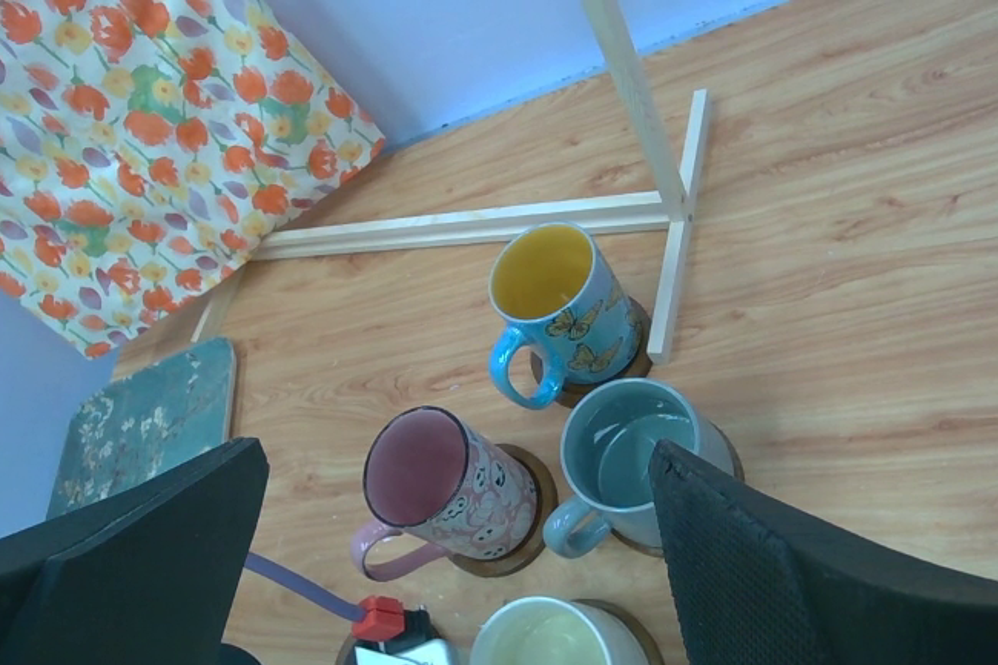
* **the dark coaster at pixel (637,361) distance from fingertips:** 41 cm
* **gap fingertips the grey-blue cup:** 35 cm
